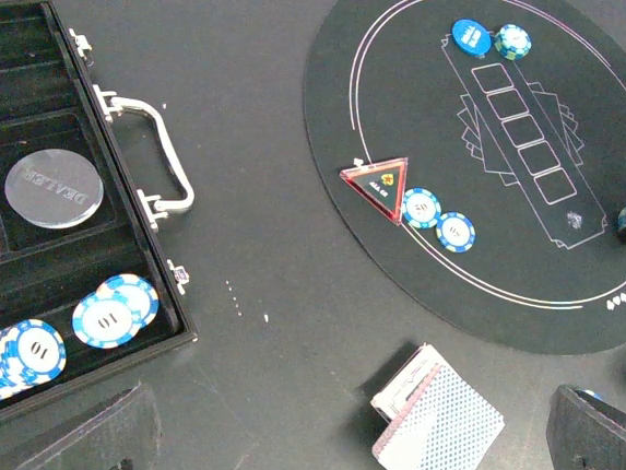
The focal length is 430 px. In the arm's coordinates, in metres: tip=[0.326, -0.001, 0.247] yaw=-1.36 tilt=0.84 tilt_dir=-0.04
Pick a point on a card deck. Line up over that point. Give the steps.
Card deck: at (437, 438)
Going straight down, the gripper lands at: (268, 421)
Error right in the image ≈ 0.118 m
Error up in the image ≈ -0.011 m
Image right, in the arm's axes = (cos(yaw), sin(yaw)) = (cos(-1.36), sin(-1.36)) = (0.209, -0.978)
Image up, in the arm's axes = (-sin(yaw), cos(yaw)) = (0.978, 0.209)
Move = error right × image right + error up × image up = 0.118 × (0.209, -0.978) + (-0.011) × (0.978, 0.209) = (0.014, -0.118) m
Target = tip + move = (0.326, -0.001) + (0.014, -0.118) = (0.340, -0.119) m
Distance to move = √(0.014² + (-0.118)²) = 0.119 m
Lined up before the move (within 0.02 m)? 0.119 ≥ 0.02, so no
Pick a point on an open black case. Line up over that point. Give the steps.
Open black case: at (121, 209)
Going straight down, the gripper lands at: (268, 421)
Error right in the image ≈ -0.118 m
Error up in the image ≈ 0.144 m
Image right, in the arm's axes = (cos(yaw), sin(yaw)) = (cos(-1.36), sin(-1.36)) = (0.209, -0.978)
Image up, in the arm's axes = (-sin(yaw), cos(yaw)) = (0.978, 0.209)
Move = error right × image right + error up × image up = -0.118 × (0.209, -0.978) + 0.144 × (0.978, 0.209) = (0.116, 0.145) m
Target = tip + move = (0.326, -0.001) + (0.116, 0.145) = (0.442, 0.144) m
Distance to move = √(0.116² + 0.145²) = 0.186 m
Lined up before the move (within 0.02 m)? 0.186 ≥ 0.02, so no
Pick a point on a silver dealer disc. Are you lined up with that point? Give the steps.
Silver dealer disc: at (54, 189)
Going straight down, the gripper lands at: (268, 421)
Error right in the image ≈ -0.169 m
Error up in the image ≈ 0.158 m
Image right, in the arm's axes = (cos(yaw), sin(yaw)) = (cos(-1.36), sin(-1.36)) = (0.209, -0.978)
Image up, in the arm's axes = (-sin(yaw), cos(yaw)) = (0.978, 0.209)
Move = error right × image right + error up × image up = -0.169 × (0.209, -0.978) + 0.158 × (0.978, 0.209) = (0.119, 0.198) m
Target = tip + move = (0.326, -0.001) + (0.119, 0.198) = (0.445, 0.197) m
Distance to move = √(0.119² + 0.198²) = 0.231 m
Lined up (within 0.02 m)? 0.231 ≥ 0.02, so no
